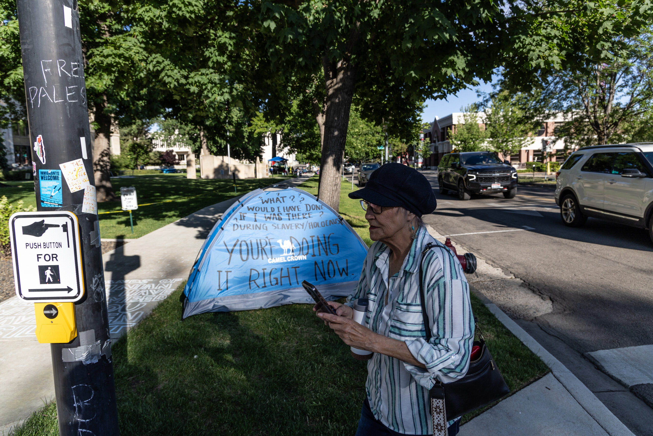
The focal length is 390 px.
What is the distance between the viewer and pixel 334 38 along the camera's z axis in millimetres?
6043

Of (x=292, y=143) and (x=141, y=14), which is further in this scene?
(x=292, y=143)

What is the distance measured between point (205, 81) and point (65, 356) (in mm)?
7412

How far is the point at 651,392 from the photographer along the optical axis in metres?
3.13

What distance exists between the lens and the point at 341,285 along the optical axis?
5.54 meters

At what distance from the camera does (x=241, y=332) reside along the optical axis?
433 centimetres

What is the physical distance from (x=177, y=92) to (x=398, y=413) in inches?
371

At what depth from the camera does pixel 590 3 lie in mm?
5676

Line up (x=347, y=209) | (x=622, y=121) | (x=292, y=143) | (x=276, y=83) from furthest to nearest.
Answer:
(x=292, y=143), (x=622, y=121), (x=347, y=209), (x=276, y=83)

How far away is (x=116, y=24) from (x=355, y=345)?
15.4m

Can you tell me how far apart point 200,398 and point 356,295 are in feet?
6.45

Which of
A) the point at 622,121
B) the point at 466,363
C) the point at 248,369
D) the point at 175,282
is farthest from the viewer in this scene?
the point at 622,121

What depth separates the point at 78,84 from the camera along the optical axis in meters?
1.74

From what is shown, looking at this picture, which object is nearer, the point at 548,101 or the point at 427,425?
the point at 427,425

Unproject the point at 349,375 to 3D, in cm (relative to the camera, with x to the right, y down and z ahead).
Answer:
(20, 138, 344)

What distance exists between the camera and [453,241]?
8953 mm

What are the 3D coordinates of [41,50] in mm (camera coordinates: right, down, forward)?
(-1199, -702, 1649)

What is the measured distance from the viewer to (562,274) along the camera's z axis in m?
6.14

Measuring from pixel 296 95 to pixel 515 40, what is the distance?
29.3ft

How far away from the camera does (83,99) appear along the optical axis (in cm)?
178

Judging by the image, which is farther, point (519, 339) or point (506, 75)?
point (506, 75)

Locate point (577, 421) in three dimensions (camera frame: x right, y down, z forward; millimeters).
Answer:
(1778, 1440, 2771)

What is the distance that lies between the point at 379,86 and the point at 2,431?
9.16 metres
